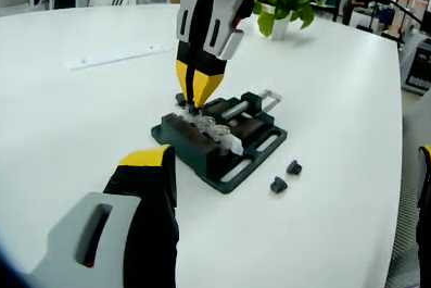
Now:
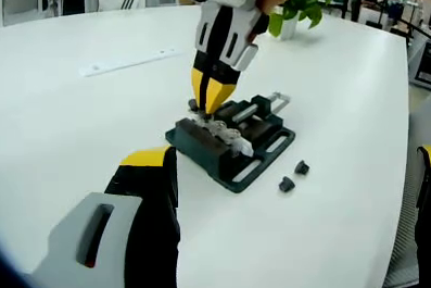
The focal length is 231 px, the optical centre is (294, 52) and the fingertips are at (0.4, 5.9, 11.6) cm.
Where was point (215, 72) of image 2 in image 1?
[200, 63]
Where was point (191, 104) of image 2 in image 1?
[178, 99]
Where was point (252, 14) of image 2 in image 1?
out of view
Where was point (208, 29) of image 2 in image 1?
[189, 17]
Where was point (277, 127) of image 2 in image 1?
[268, 126]
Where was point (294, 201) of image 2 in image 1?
[287, 202]
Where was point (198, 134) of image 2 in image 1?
[185, 130]
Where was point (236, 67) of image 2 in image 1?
[221, 57]
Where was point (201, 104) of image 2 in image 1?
[189, 99]
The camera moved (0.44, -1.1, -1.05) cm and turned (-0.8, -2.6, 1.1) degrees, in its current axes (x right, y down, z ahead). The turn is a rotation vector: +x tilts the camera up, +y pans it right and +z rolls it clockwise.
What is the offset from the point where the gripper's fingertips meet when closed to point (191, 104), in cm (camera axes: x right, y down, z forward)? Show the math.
Match in image 1: (178, 99)
Lens distortion: too large to triangulate
Depth ≈ 26.1 cm
Right of the camera ≈ -12.7 cm
Down from the camera ≈ 6.5 cm
From the fingertips = (right, down, depth) − fingertips = (-12.7, 6.5, 26.1) − (0.4, 5.9, 11.6) = (-13.1, 0.6, 14.5) cm
Is that point where the fingertips would close? no
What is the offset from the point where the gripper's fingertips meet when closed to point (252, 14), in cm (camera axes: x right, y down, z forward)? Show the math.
Match in image 1: out of view, so can't triangulate
Depth ≈ 22.3 cm
Right of the camera = (x − centre x) × depth / focal length = (252 − 294) × 22.3 / 231 = -4.1 cm
Down from the camera = (y − centre y) × depth / focal length = (14 − 52) × 22.3 / 231 = -3.7 cm
From the fingertips = (right, down, depth) − fingertips = (-4.1, -3.7, 22.3) − (0.4, 5.9, 11.6) = (-4.5, -9.6, 10.7) cm
Is that point where the fingertips would close? no
